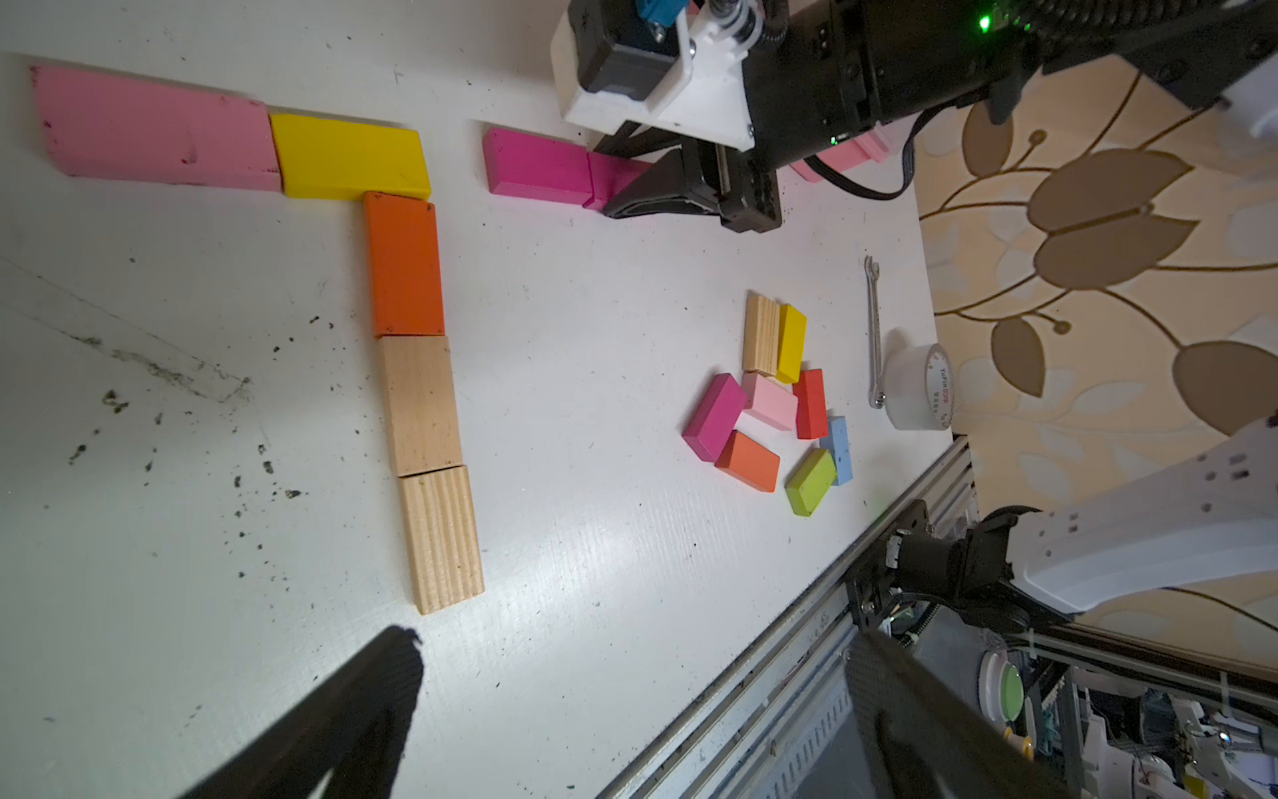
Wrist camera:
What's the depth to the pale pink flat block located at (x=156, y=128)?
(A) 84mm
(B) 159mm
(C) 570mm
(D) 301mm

(B) 159mm

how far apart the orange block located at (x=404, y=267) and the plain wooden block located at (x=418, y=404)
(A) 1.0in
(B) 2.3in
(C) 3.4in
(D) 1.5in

(B) 2.3in

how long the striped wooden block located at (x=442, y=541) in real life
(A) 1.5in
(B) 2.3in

(B) 2.3in

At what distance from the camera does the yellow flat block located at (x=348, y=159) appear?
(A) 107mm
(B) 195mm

(B) 195mm

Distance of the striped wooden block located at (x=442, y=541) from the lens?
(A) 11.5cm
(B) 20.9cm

(B) 20.9cm

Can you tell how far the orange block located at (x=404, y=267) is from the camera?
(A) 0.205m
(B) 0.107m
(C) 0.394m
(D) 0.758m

(A) 0.205m

